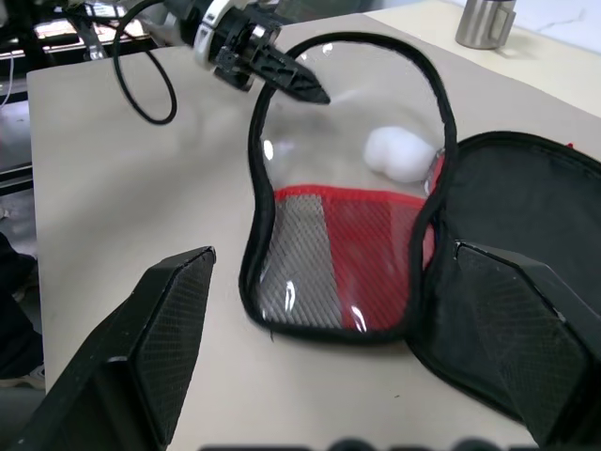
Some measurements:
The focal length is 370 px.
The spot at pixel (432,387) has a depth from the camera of 21.2 cm.
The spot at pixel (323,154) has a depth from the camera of 36.4 cm.
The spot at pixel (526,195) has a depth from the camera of 31.7 cm.
